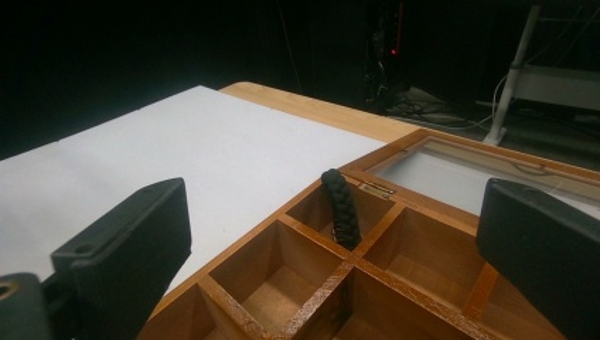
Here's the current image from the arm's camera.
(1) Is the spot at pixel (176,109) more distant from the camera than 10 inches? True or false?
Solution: True
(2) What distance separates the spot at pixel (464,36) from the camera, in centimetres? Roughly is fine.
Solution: 150 centimetres
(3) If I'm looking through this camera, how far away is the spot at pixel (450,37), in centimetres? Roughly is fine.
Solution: 158 centimetres
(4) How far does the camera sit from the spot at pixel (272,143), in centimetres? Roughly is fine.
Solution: 40 centimetres
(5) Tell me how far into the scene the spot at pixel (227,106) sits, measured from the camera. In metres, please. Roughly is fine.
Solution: 0.51 metres
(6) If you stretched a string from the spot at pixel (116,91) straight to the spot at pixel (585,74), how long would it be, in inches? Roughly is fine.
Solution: 70 inches
